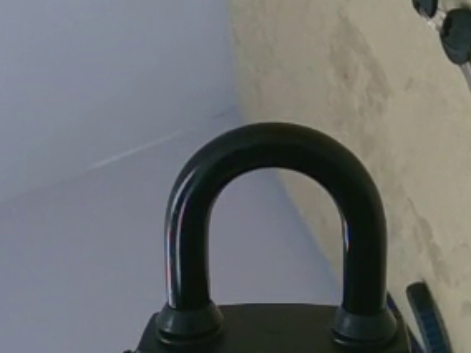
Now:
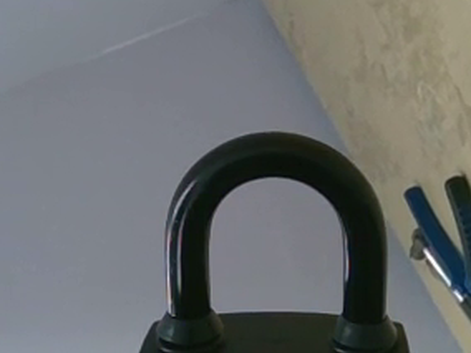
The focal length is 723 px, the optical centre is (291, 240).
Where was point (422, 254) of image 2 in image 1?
out of view
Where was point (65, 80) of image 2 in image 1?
[56, 193]
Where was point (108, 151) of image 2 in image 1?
[95, 260]
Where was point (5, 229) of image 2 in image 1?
out of view
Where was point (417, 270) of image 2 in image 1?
out of view
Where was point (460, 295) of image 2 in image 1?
out of view
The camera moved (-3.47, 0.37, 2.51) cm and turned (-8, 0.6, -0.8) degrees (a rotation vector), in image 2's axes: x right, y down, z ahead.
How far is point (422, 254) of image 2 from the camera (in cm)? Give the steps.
In image 1: out of view, so can't triangulate
Depth by eye ≈ 72.3 cm
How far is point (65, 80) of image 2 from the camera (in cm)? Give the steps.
In image 1: (56, 193)
Lens distortion: small
Corrected for the turn = (56, 193) rotated by (8, -0.6, 0.8) degrees = (44, 86)
Parallax in x = 44 − 65 = -21 px
Pixels from centre = 44 − 291 = -247 px
Depth = (focal length × move right − pixels from centre × move ahead) / parallax = (723 × (-3.47) − (-247) × 2.51) / (-21) = (-2508.81 − (-619.97)) / (-21) = -1888.84 / (-21) = 89.9 cm
